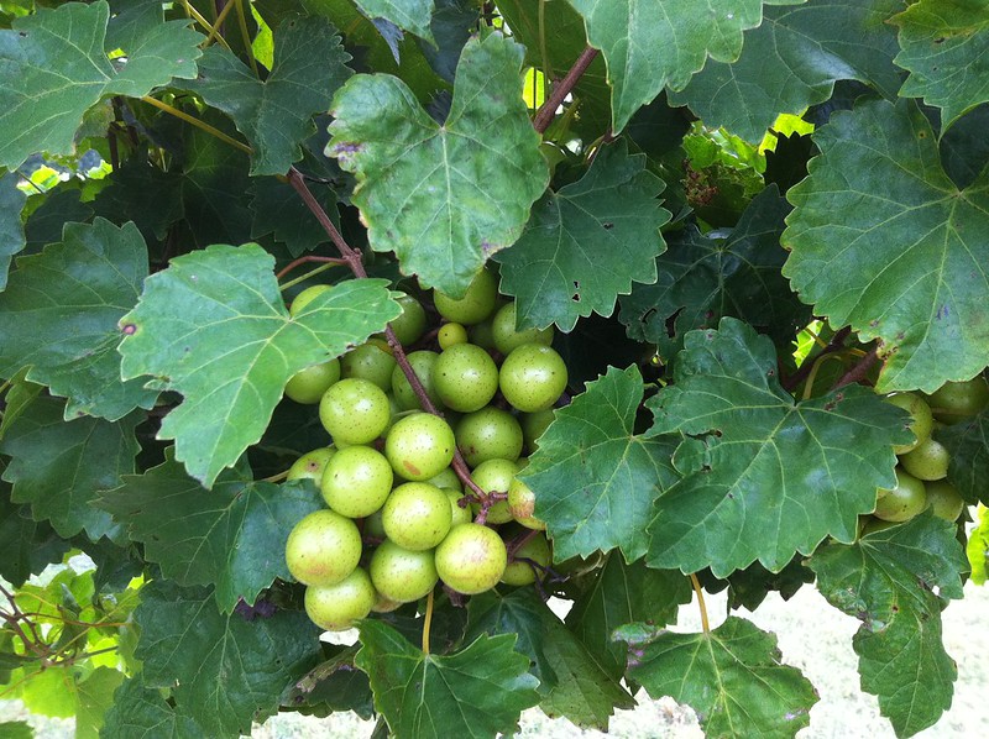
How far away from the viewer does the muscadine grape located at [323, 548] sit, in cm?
41.2 cm.
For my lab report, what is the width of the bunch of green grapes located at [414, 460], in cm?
9.8 cm.
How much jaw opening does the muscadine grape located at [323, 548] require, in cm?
2.6 cm.
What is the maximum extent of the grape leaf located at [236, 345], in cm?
8.2 cm.
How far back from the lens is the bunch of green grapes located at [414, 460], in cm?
41.9 cm.
